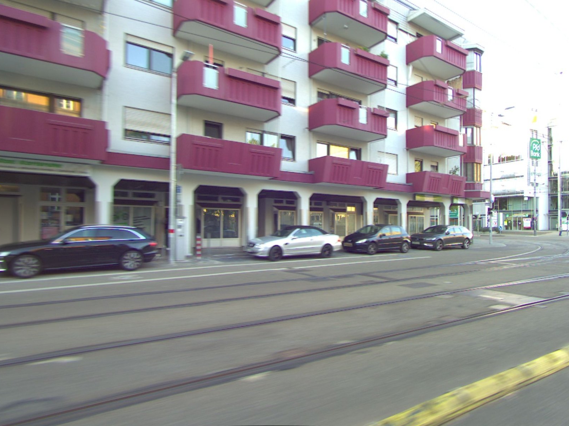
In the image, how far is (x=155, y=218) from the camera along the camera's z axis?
58.9 feet

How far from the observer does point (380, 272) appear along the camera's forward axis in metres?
10.6

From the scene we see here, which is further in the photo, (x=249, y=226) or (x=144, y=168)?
(x=249, y=226)

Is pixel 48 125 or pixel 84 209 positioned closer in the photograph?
pixel 48 125

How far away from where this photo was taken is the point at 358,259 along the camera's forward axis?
1399 centimetres

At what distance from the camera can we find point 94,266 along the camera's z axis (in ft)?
37.7

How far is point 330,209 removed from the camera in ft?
80.9

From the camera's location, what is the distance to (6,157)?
11299 millimetres

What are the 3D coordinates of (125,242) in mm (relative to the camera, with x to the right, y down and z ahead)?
(-5132, 938, 11151)

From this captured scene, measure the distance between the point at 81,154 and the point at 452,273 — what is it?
12337mm

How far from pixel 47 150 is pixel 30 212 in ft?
18.3

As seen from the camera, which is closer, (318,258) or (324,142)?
(318,258)

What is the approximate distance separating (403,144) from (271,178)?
10.7 metres

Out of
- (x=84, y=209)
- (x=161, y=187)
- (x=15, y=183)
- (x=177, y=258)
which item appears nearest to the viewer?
(x=177, y=258)

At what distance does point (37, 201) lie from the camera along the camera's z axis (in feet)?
49.4

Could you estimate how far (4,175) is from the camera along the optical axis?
14380 mm

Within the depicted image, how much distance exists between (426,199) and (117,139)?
20.0 metres

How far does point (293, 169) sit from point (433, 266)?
8156mm

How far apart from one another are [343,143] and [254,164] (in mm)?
6994

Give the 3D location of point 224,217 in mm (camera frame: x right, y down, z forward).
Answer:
(-3436, 251, 19872)

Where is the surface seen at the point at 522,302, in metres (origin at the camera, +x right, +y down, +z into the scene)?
(4.44, 1.60, 6.66)

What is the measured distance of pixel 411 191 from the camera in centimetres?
2381

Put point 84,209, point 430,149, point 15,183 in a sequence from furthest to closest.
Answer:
1. point 430,149
2. point 84,209
3. point 15,183
